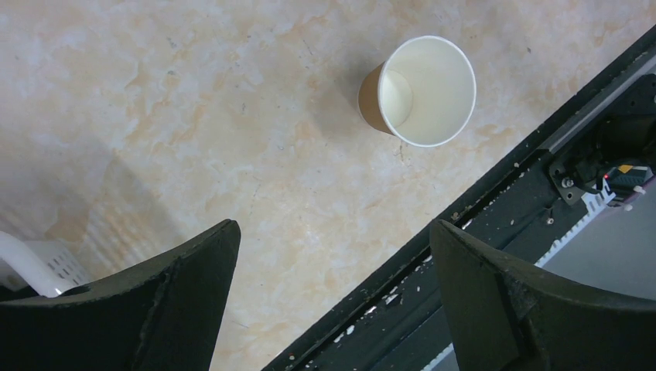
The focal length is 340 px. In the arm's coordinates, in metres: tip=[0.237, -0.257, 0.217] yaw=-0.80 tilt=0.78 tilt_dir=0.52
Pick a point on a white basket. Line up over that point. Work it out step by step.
White basket: at (39, 264)
Going straight down, the gripper lands at: (286, 181)
Gap right in the image: about -0.166 m
Gap up in the image: about -0.039 m
Image right, in the arm's axes = (cos(yaw), sin(yaw)) = (cos(-0.80), sin(-0.80)) = (0.697, -0.717)
Image up, in the arm's axes = (-sin(yaw), cos(yaw)) = (0.717, 0.697)
Move = gap right * image right + gap up * image up = -0.166 * (0.697, -0.717) + (-0.039) * (0.717, 0.697) = (-0.144, 0.092) m
New position = tip + move = (0.237, -0.257) + (-0.144, 0.092) = (0.093, -0.165) m
Distance to move = sqrt((-0.144)^2 + 0.092^2) = 0.171 m
Lined up before moving (within 0.02 m)? 0.171 >= 0.02, so no
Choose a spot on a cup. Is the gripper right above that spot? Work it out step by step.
Cup: at (418, 90)
Going straight down, the gripper lands at: (286, 181)
Gap right in the image: about 0.137 m
Gap up in the image: about 0.095 m
Image right, in the arm's axes = (cos(yaw), sin(yaw)) = (cos(-0.80), sin(-0.80)) = (0.697, -0.717)
Image up, in the arm's axes = (-sin(yaw), cos(yaw)) = (0.717, 0.697)
Move = gap right * image right + gap up * image up = 0.137 * (0.697, -0.717) + 0.095 * (0.717, 0.697) = (0.164, -0.032) m
New position = tip + move = (0.237, -0.257) + (0.164, -0.032) = (0.401, -0.289) m
Distance to move = sqrt(0.164^2 + (-0.032)^2) = 0.167 m
Lined up (within 0.02 m)? 0.167 >= 0.02, so no
